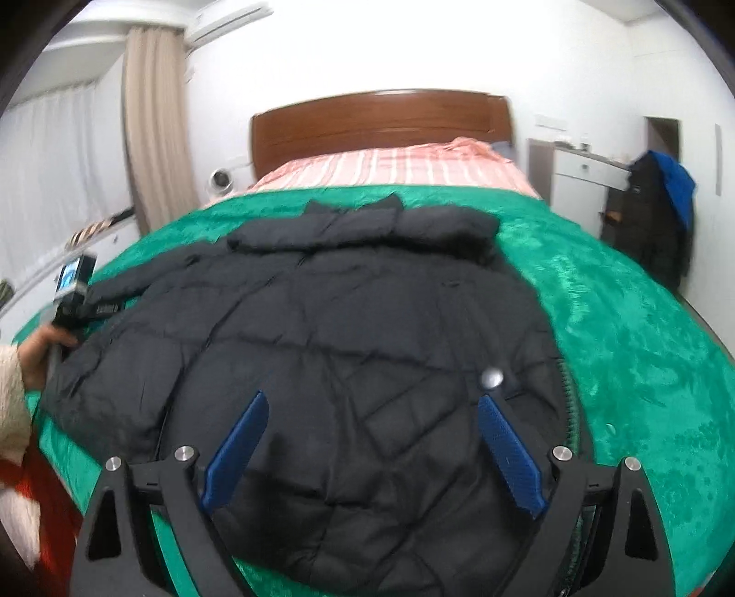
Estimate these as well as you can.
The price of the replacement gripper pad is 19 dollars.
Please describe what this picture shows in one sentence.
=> A black padded garment is spread out on a bed with a green cover in a bedroom, with blue-padded gripper fingers in the foreground and a person's hand holding a device at the left.
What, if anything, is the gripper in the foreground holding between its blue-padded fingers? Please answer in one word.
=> Nothing
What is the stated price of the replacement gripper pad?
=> The stated price is 19 dollars.
Find the depth of the point at pixel column 330, row 331. Report lengths in cm.
=> 19.0 cm.
